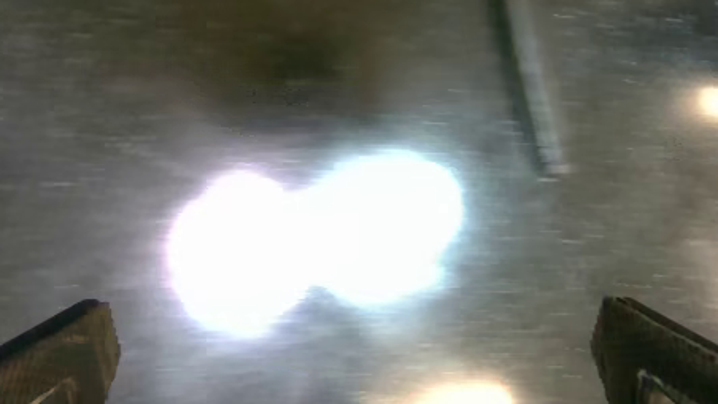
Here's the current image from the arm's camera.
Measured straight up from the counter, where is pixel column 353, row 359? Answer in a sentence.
It's 0.0 centimeters up.
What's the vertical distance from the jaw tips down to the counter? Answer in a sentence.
The tips are 12.3 centimeters up.
